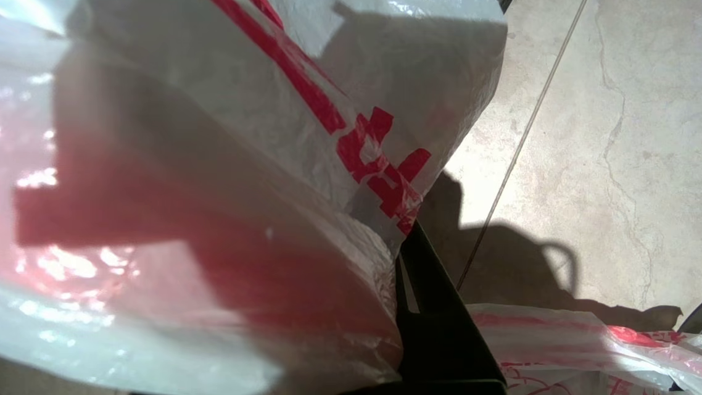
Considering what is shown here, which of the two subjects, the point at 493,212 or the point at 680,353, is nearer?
the point at 680,353

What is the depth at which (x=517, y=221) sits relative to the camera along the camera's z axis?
0.364 m

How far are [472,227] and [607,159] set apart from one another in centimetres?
12.6

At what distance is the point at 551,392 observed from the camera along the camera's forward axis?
332 mm

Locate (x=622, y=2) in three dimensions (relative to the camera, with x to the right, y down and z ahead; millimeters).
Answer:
(224, -161, 336)

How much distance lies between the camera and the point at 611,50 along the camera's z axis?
34.1 centimetres

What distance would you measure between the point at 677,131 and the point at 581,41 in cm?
10.8

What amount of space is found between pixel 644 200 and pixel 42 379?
26.82 inches

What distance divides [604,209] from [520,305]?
111 millimetres

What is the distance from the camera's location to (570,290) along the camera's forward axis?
1.181ft

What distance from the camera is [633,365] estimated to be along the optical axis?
296 mm

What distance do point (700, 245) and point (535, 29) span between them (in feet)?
0.751

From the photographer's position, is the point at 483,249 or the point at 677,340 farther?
the point at 483,249

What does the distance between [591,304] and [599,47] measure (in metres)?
0.223

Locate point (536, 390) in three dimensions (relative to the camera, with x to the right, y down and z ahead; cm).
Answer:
(15.4, 16.0, 33.0)

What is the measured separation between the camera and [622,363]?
30.0 cm

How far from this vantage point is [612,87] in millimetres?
342

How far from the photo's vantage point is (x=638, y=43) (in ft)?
1.104

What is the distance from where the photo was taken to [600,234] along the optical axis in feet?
1.156

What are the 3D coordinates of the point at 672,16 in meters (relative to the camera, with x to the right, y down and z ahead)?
(0.260, -0.146, 0.331)

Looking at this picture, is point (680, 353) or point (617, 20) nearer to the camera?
point (680, 353)
